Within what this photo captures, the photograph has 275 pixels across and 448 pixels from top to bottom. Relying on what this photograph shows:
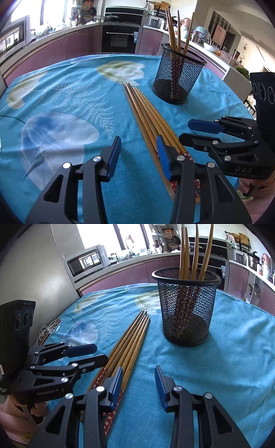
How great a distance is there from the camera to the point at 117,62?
281 millimetres

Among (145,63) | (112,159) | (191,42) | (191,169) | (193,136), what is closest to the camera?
(191,169)

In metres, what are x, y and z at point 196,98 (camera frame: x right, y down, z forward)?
(0.146, -0.032, 0.235)

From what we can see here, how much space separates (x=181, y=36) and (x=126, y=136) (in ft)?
5.206

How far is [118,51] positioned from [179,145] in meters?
2.445

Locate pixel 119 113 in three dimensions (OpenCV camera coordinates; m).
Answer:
(-0.029, 0.003, 0.165)

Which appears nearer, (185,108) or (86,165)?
(86,165)

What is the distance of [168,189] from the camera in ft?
0.316

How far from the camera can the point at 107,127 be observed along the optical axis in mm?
144

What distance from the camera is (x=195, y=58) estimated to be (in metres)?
0.181

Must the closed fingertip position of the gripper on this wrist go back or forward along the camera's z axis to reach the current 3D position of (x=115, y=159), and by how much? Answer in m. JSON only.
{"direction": "back", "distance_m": 0.042}

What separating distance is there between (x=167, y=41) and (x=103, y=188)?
1.974 metres

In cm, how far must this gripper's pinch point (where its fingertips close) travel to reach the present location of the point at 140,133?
1.7

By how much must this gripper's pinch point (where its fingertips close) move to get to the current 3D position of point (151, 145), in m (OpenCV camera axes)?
(0.017, 0.010, 0.002)

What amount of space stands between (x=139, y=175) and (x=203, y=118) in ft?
0.552

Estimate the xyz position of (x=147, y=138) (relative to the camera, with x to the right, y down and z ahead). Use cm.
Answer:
(1.2, 3.6, 13.9)

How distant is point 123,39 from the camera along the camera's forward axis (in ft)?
6.138

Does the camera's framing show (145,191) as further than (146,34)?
No

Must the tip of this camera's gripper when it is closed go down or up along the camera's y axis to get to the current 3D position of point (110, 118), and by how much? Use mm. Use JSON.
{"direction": "up", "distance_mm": 25}

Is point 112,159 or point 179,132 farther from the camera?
point 179,132

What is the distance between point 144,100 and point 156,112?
0.108 feet

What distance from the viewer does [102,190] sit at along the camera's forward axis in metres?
0.087

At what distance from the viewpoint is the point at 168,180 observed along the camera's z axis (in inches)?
2.55

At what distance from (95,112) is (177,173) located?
5.53 inches

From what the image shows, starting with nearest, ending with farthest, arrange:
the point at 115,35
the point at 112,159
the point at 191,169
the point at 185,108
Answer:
the point at 191,169 < the point at 112,159 < the point at 185,108 < the point at 115,35

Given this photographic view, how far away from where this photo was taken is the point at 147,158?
4.87 inches

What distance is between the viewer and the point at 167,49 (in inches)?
5.78
